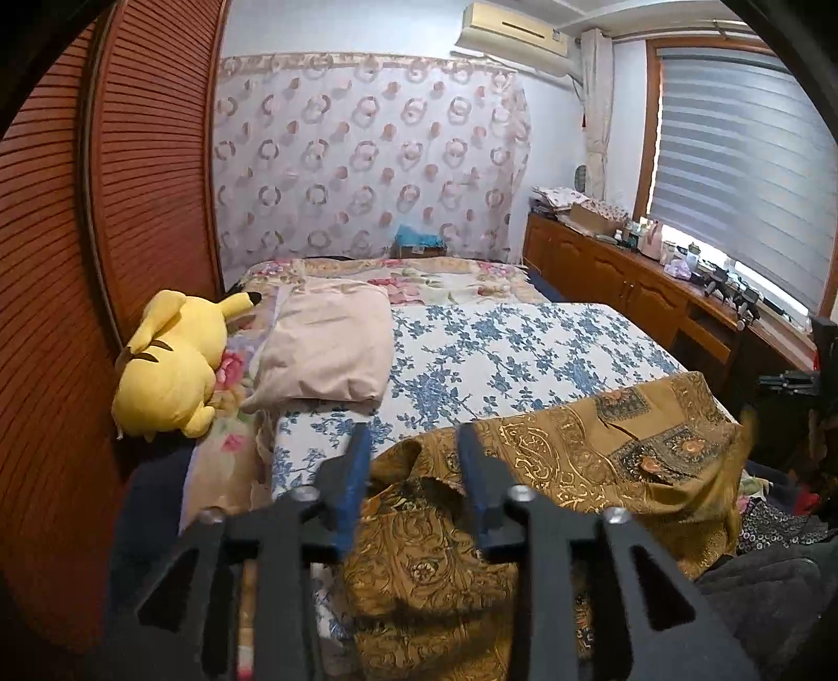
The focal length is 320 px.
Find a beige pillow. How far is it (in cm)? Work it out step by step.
Position in the image: (330, 341)
Opposite edges: (264, 346), (392, 334)
Size in pixels = √((392 - 264)² + (346 - 334)²) = 129 px
Physical size ≈ 16.9 cm
Depth = focal length × physical size / size in pixels = 320 × 16.9 / 129 = 41.9 cm
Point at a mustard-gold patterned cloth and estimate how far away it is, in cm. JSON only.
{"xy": [655, 448], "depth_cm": 28.2}
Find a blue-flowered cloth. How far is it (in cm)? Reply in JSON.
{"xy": [466, 362], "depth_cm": 43.6}
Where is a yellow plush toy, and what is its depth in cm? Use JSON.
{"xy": [167, 381], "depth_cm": 48.0}
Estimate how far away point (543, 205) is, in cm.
210.2
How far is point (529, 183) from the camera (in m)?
2.13
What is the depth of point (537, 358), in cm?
45.6
